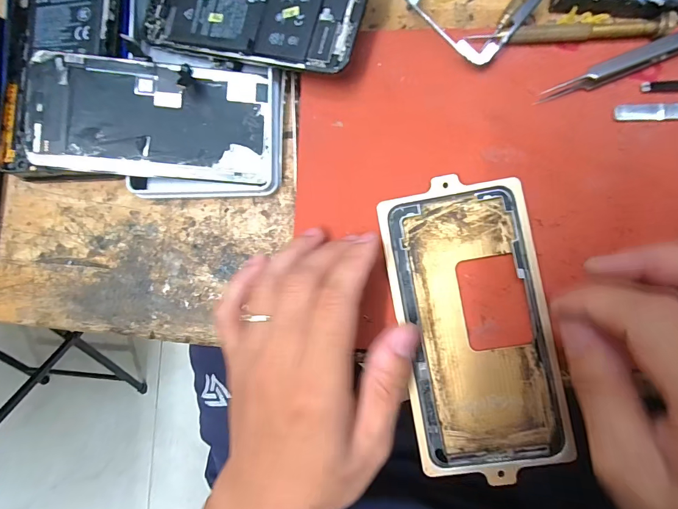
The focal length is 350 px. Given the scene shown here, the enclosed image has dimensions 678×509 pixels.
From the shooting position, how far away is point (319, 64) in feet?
0.690

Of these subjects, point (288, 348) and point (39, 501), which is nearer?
point (288, 348)

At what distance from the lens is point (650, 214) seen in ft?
0.677

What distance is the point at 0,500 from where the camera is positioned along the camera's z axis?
38.30 inches

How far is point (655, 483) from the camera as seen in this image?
0.135m

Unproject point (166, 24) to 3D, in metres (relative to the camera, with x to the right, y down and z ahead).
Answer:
(-0.117, -0.157, 0.242)

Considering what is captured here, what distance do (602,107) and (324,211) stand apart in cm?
17.6

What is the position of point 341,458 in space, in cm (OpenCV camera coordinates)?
(0.1, 9.7, 16.9)

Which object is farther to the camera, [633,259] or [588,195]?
[588,195]

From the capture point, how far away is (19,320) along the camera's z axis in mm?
252

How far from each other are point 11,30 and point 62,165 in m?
0.109

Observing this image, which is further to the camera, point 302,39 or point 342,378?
point 302,39

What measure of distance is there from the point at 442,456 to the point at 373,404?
0.068 metres

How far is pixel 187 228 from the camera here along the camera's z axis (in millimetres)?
243

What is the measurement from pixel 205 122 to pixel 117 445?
1091 millimetres

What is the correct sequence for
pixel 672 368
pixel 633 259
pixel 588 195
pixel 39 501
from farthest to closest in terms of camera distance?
pixel 39 501 > pixel 588 195 > pixel 633 259 > pixel 672 368

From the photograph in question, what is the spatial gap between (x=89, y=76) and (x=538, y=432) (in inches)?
13.50

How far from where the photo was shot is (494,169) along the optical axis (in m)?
0.217

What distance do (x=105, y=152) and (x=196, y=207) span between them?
0.205 feet

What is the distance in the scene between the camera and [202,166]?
231mm

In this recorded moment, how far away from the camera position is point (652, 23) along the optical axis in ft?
0.652

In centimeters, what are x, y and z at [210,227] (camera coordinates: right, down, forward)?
(-8.8, -1.8, 24.2)

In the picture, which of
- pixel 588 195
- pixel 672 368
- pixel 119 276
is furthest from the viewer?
pixel 119 276
